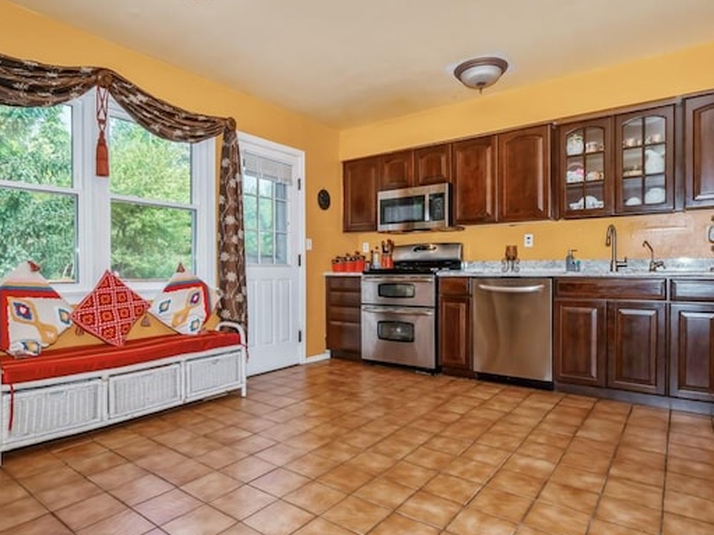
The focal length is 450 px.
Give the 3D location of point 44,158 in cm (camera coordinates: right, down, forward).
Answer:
(-198, -68, 280)

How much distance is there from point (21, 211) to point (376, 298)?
9.65 ft

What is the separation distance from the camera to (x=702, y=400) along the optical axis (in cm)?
302

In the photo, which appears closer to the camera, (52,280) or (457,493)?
(457,493)

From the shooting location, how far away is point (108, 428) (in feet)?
8.88

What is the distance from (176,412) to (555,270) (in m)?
3.24

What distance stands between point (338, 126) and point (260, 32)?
2.13 m

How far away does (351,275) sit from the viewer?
471 centimetres

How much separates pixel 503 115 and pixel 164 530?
4072 millimetres

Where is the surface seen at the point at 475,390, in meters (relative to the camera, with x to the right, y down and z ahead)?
(0.95, 0.99, 3.61)

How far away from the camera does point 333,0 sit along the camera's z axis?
273 centimetres

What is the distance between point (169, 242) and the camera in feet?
11.5

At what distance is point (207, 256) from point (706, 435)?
11.8 ft

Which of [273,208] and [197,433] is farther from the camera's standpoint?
[273,208]

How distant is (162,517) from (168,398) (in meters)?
1.32

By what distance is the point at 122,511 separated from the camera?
1.75 m

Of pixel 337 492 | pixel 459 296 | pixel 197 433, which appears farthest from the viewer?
pixel 459 296

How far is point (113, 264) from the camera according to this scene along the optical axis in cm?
312

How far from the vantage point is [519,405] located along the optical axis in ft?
10.5

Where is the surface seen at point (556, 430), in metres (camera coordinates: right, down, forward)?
(1.19, 0.98, 2.70)

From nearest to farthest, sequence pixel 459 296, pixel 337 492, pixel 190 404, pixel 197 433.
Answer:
pixel 337 492 → pixel 197 433 → pixel 190 404 → pixel 459 296

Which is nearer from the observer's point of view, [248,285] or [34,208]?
[34,208]

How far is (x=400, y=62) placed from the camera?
3.59 meters
